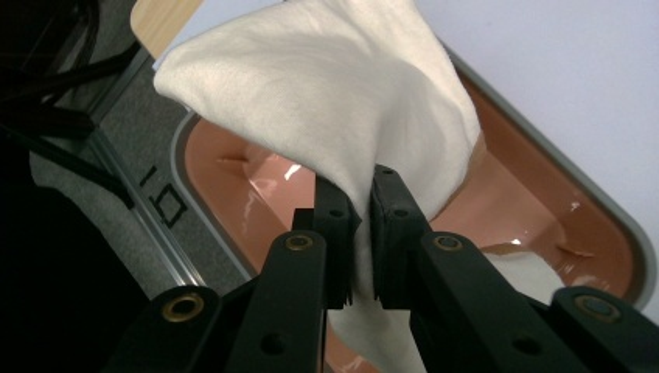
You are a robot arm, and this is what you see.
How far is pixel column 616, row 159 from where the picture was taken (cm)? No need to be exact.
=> 24 cm
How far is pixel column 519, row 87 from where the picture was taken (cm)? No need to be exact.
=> 26 cm
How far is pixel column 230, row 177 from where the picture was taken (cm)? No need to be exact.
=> 31 cm
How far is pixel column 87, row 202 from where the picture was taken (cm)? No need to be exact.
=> 127 cm
